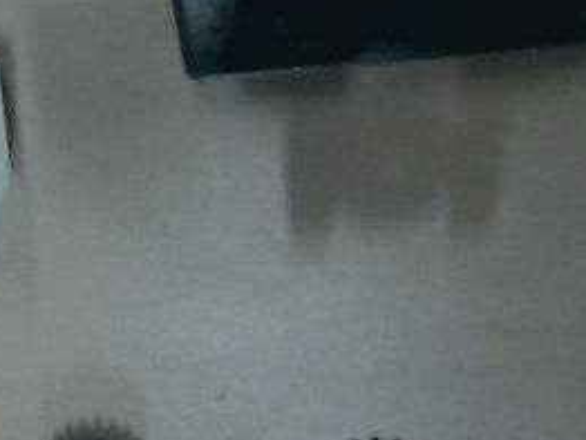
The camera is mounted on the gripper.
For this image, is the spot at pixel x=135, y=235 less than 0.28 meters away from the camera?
Yes.
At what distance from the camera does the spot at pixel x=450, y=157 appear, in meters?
About 0.173 meters.
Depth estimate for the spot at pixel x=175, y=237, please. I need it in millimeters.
That's 180 millimeters.
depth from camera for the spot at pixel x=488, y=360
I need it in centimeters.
19.4 centimeters, roughly.
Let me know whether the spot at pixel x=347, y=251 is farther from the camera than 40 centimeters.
No.
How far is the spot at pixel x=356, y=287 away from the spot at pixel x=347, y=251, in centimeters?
It comes to 0.8 centimeters.
